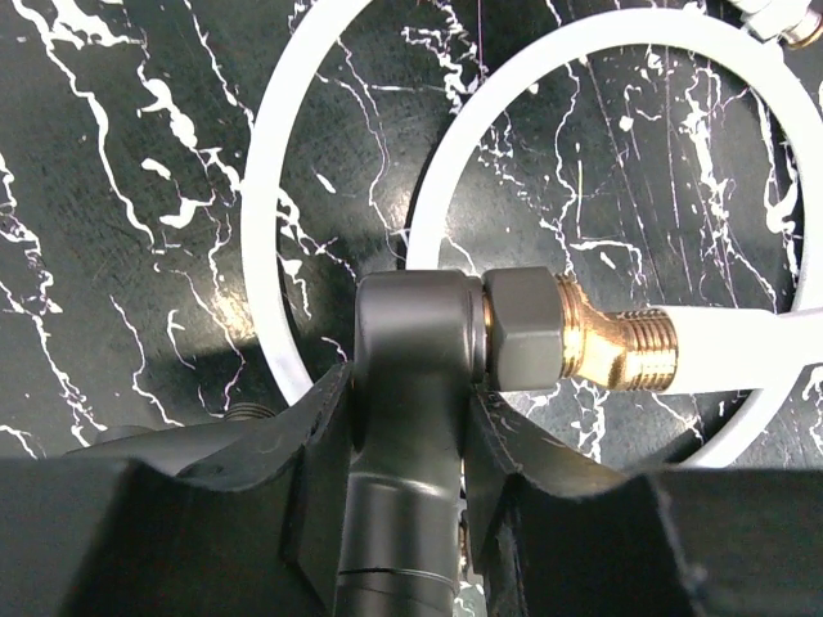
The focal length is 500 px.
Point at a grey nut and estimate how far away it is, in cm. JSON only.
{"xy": [521, 295], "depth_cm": 10.6}
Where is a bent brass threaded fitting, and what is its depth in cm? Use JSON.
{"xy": [615, 350], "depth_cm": 11.2}
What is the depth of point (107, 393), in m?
0.22
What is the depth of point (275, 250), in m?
0.21
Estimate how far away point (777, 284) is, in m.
0.27
